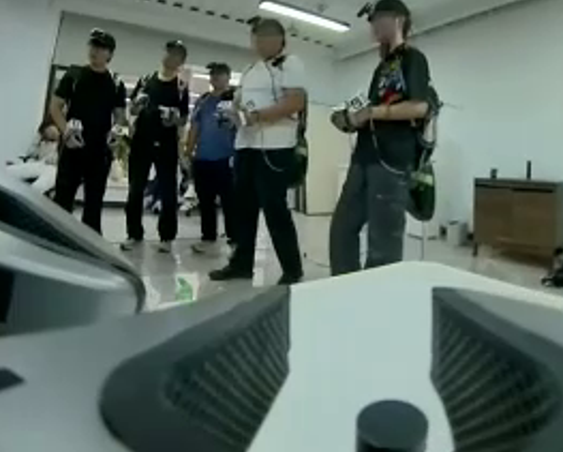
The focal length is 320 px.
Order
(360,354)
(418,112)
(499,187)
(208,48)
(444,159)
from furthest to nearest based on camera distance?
1. (208,48)
2. (444,159)
3. (499,187)
4. (418,112)
5. (360,354)

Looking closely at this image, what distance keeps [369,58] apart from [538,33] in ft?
8.862

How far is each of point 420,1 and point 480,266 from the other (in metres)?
3.201

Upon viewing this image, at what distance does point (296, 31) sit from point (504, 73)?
3227 mm

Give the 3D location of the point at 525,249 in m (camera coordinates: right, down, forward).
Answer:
(2.077, 0.327, 2.394)

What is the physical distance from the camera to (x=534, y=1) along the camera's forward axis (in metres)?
2.209

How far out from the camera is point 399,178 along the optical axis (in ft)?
4.888

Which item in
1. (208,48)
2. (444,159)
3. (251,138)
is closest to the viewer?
(251,138)

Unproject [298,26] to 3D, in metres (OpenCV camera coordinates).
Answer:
(0.157, -2.987, 4.319)

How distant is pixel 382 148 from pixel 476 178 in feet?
5.876

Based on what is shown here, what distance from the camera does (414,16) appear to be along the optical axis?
3.478 meters

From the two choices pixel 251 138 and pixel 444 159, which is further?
pixel 444 159

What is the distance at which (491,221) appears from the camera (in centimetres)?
262.1

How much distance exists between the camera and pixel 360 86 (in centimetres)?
477.5

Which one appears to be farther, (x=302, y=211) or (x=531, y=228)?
(x=302, y=211)

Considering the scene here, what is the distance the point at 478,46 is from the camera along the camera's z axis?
9.645 ft

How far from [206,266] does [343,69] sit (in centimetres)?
416.6

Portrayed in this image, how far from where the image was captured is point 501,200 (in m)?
2.495

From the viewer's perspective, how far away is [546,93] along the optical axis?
2.406 m

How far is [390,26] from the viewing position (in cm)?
134.9

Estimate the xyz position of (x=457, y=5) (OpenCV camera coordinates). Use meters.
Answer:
(2.059, -2.582, 2.872)

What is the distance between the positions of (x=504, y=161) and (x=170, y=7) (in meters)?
4.879

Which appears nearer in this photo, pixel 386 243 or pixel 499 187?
pixel 386 243
